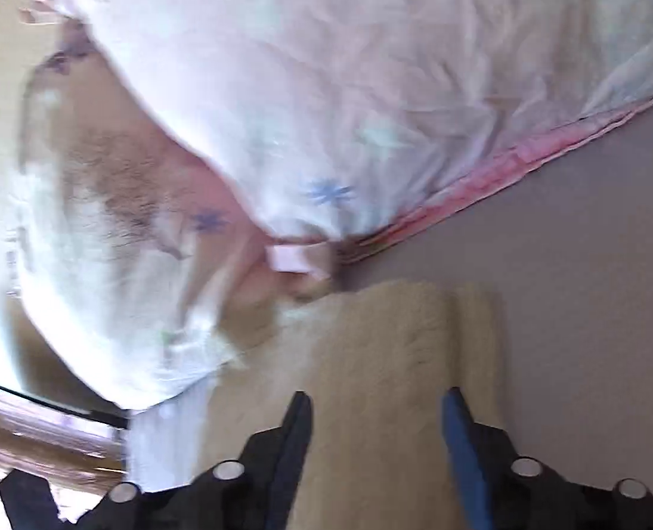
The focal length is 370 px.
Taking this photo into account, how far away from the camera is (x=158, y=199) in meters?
0.263

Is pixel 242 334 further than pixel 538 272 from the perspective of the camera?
Yes

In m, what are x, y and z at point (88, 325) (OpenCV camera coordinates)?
(-0.269, 0.057, 0.345)

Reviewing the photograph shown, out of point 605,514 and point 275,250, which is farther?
point 275,250

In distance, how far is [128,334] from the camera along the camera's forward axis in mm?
340

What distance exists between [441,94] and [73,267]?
0.341m

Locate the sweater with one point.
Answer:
(379, 486)

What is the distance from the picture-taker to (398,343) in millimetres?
179

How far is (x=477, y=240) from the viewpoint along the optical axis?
197 mm

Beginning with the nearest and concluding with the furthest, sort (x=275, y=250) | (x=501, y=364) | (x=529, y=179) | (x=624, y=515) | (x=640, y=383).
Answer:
1. (x=624, y=515)
2. (x=640, y=383)
3. (x=501, y=364)
4. (x=529, y=179)
5. (x=275, y=250)

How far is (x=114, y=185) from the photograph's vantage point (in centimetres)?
25.2

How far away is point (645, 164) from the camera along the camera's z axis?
0.131 metres

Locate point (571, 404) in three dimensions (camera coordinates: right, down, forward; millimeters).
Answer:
(104, 58, 123)

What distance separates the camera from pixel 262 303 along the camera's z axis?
0.296 metres

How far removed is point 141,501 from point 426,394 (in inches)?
5.17

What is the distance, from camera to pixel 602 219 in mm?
144

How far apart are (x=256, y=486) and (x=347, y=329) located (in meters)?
0.135

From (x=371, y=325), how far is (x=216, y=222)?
15.3 centimetres
